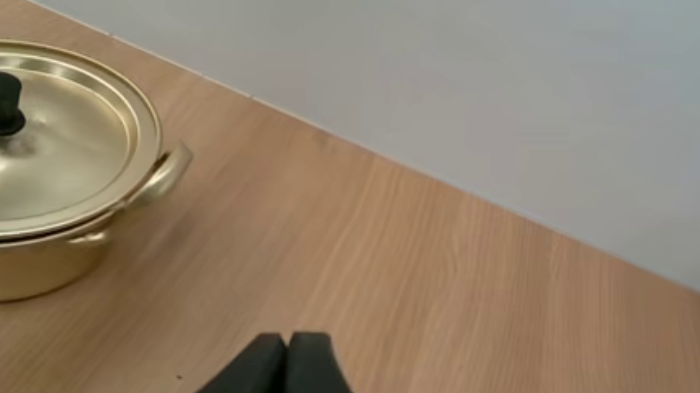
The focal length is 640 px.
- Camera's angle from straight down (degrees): 50°
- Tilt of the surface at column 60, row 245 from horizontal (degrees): 69°
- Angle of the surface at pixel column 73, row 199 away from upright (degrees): 83°
